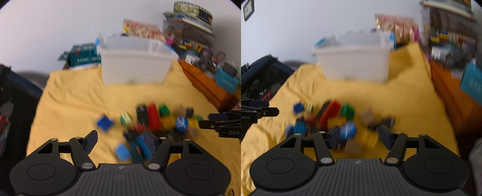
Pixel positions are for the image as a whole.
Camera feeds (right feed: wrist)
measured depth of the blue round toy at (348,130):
8.4 inches
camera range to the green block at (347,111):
10.4 inches
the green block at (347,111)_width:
1.5 inches
